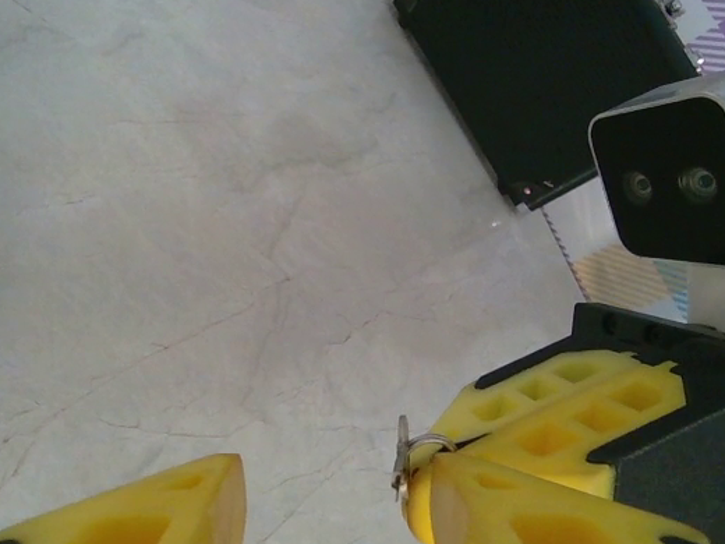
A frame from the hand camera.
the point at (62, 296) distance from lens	22.5 centimetres
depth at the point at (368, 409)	33.2 centimetres
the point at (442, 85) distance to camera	64.5 centimetres
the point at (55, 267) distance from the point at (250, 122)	17.9 centimetres
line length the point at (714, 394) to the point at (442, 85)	58.6 centimetres
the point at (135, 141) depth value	28.8 centimetres
